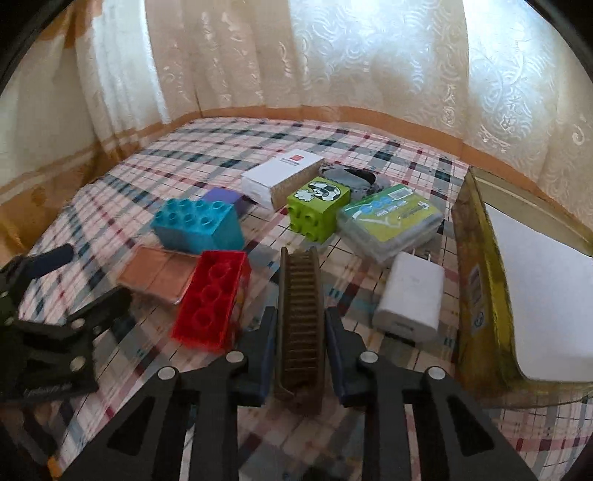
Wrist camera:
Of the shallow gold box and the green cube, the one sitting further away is the green cube.
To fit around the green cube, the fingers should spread 1.4 inches.
